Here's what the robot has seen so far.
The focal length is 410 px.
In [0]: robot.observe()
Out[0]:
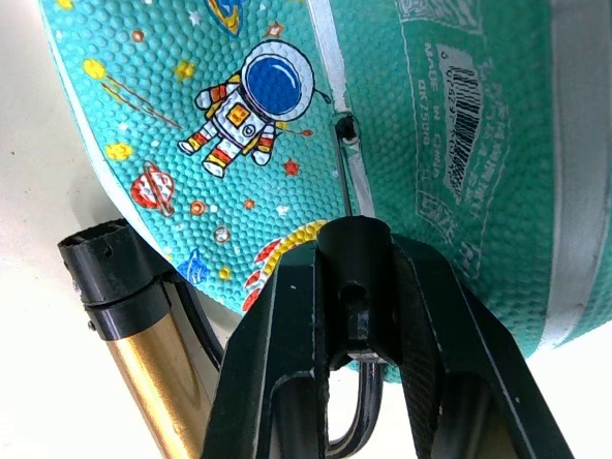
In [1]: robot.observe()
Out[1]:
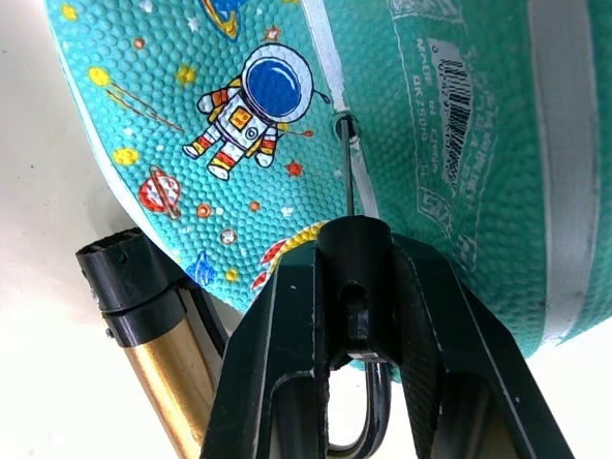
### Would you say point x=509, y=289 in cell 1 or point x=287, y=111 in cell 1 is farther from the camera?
Point x=287, y=111 in cell 1

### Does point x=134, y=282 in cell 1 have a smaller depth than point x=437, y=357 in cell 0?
No

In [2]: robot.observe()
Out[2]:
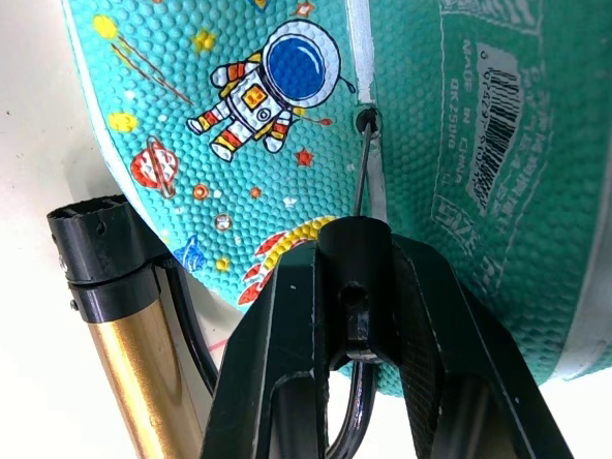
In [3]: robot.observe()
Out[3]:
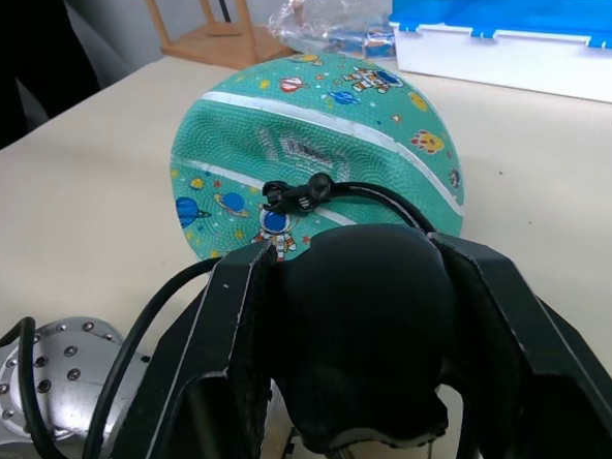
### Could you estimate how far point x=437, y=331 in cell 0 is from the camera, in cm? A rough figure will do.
6 centimetres

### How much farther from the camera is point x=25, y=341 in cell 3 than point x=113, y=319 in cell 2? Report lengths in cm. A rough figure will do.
5 centimetres

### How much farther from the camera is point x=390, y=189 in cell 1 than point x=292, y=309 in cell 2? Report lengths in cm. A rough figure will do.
5 centimetres

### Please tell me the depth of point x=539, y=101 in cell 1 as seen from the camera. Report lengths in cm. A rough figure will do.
6 centimetres

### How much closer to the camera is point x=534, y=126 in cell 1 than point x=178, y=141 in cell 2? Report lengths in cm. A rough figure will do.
4 centimetres

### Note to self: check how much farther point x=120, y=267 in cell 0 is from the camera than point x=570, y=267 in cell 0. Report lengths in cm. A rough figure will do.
8 centimetres

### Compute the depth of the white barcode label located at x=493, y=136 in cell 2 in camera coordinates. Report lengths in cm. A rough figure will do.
8 centimetres

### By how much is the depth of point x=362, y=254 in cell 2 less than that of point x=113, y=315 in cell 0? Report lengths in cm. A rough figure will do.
6 centimetres

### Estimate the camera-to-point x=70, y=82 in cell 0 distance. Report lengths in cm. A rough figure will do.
9 centimetres

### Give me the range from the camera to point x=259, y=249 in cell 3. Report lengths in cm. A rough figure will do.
9 centimetres

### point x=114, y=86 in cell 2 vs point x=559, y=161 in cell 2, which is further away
Point x=114, y=86 in cell 2

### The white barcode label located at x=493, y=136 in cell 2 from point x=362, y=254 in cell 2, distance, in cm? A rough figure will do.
3 centimetres

